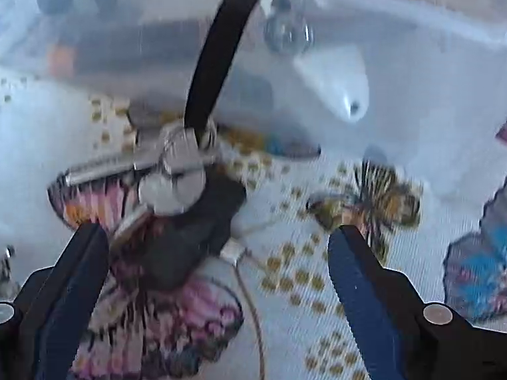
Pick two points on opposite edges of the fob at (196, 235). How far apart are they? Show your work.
Real size ≈ 1.9 cm
Endpoints: (174, 217), (217, 253)
Apparent size = √((217 − 174)² + (253 − 217)²) = 56 px
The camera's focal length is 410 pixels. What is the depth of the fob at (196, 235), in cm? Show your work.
Depth = focal length × real size ÷ apparent size = 410 × 1.9 ÷ 56 = 13.9 cm
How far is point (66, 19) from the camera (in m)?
0.142
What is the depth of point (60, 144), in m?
0.162
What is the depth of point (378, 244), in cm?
12.8
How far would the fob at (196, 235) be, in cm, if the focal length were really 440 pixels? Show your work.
Depth = focal length × real size ÷ apparent size = 440 × 1.9 ÷ 56 = 14.9 cm
